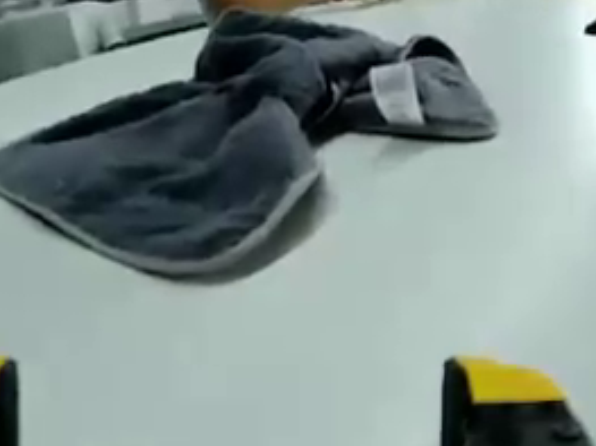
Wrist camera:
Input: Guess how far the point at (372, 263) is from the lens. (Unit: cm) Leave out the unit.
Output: 21.5
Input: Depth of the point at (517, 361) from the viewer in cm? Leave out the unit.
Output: 15.2
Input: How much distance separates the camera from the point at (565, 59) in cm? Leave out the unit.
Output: 50.3
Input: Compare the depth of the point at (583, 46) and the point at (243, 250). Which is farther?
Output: point at (583, 46)
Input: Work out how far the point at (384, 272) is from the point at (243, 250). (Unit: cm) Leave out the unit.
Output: 6.4
